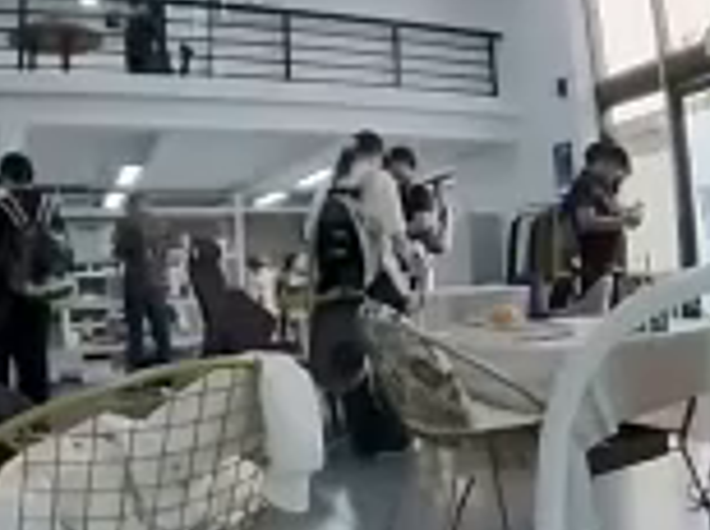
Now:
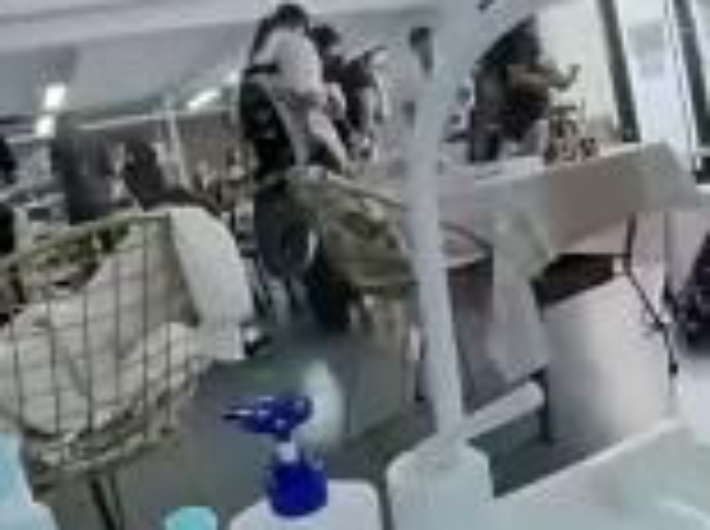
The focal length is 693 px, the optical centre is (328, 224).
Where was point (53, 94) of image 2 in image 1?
[127, 173]
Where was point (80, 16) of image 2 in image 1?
[166, 104]
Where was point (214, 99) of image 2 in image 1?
[282, 201]
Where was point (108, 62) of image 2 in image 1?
[185, 151]
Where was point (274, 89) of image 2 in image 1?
[355, 214]
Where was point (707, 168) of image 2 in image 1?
out of view
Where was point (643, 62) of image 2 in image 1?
out of view
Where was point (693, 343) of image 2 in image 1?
out of view
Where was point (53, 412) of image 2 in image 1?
out of view
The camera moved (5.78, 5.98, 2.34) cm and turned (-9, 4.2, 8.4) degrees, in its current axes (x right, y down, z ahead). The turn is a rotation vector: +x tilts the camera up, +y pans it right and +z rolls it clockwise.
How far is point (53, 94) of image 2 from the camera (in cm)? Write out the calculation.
Match in image 1: (127, 173)
Lens distortion: too large to triangulate
Estimated depth: about 630.7 cm
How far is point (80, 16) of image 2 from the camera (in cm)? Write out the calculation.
Match in image 1: (166, 104)
Lens distortion: too large to triangulate
Estimated depth: about 564.5 cm
